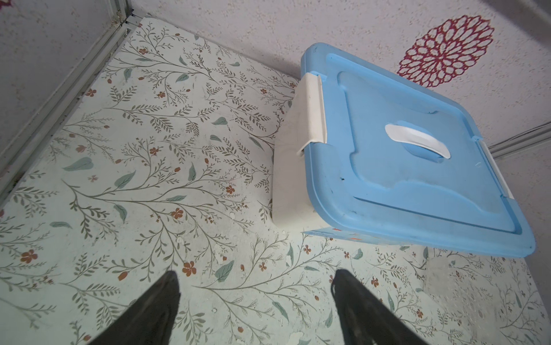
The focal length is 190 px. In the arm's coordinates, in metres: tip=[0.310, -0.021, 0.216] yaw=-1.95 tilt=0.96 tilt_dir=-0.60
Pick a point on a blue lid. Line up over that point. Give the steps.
Blue lid: at (397, 191)
Spot straight below the gripper: (213, 277)
Offset right in the image: about 0.168 m
Offset up in the image: about 0.075 m
Image right, in the arm's axes = (cos(yaw), sin(yaw)) = (cos(-1.95), sin(-1.95)) = (-0.370, -0.929)
Image up, in the arm's axes = (-sin(yaw), cos(yaw)) = (0.929, -0.370)
Move = offset right * image right + offset up * image up = 0.168 * (-0.370, -0.929) + 0.075 * (0.929, -0.370) = (0.008, -0.184) m
Target = tip + move = (0.310, -0.021) + (0.008, -0.184) = (0.318, -0.205) m
Length of the move = sqrt(0.008^2 + (-0.184)^2) = 0.184 m
Already lined up (within 0.02 m)? 0.184 >= 0.02, so no
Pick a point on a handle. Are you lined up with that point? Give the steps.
Handle: at (402, 134)
Spot straight below the gripper: (213, 277)
Offset right in the image: about 0.206 m
Offset up in the image: about 0.149 m
Image right, in the arm's axes = (cos(yaw), sin(yaw)) = (cos(-1.95), sin(-1.95)) = (-0.370, -0.929)
Image up, in the arm's axes = (-sin(yaw), cos(yaw)) = (0.929, -0.370)
Move = offset right * image right + offset up * image up = 0.206 * (-0.370, -0.929) + 0.149 * (0.929, -0.370) = (0.062, -0.247) m
Target = tip + move = (0.310, -0.021) + (0.062, -0.247) = (0.372, -0.268) m
Length of the move = sqrt(0.062^2 + (-0.247)^2) = 0.255 m
Lined up (within 0.02 m)? 0.255 >= 0.02, so no
